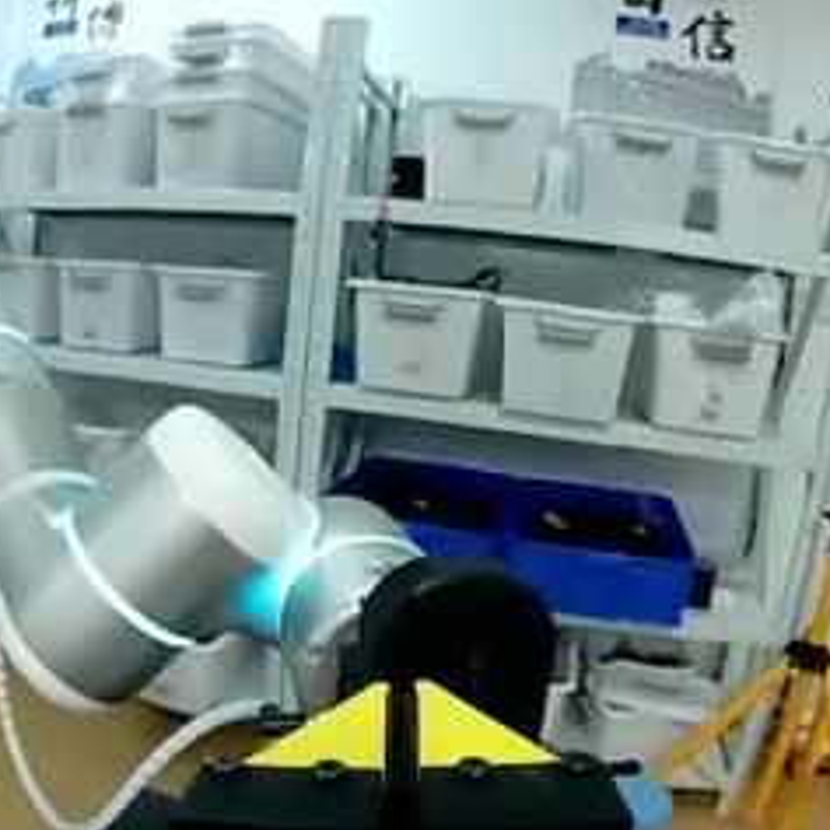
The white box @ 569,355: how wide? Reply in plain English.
The white box @ 569,355 is approximately 0.24 m in width.
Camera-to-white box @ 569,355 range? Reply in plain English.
The z-distance from the camera to the white box @ 569,355 is 1.45 m.
